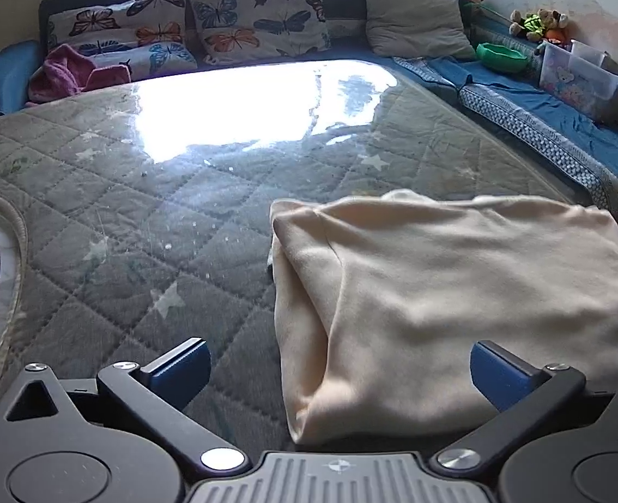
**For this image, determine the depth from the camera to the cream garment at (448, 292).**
216 mm

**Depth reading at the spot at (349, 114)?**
411 mm

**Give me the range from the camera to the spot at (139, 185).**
296 mm

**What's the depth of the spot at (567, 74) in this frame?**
1436 mm

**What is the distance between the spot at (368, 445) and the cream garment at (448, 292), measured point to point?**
98 mm

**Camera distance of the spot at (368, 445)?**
162 mm

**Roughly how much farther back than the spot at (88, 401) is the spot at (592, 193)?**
994 mm

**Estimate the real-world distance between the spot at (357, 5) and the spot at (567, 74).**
1076 mm

